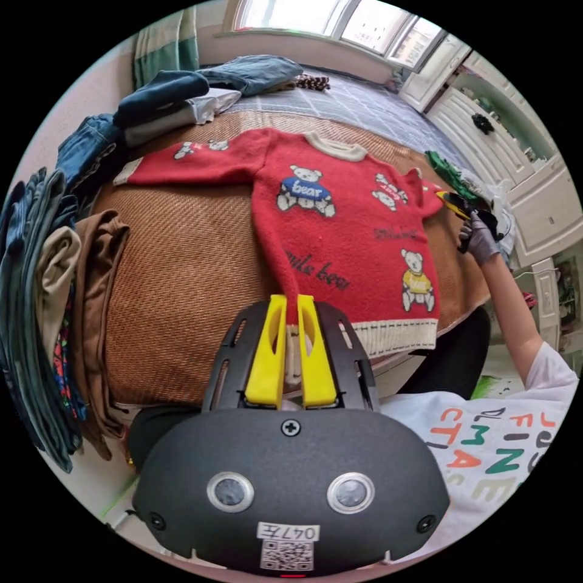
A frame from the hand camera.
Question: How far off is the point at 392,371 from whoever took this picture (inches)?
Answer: 44.9

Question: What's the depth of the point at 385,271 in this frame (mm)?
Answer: 312

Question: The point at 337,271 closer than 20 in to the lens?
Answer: yes

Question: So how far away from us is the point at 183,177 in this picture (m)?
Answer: 0.275

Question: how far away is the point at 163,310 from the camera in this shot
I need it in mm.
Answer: 224

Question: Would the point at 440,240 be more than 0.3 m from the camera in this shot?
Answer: yes

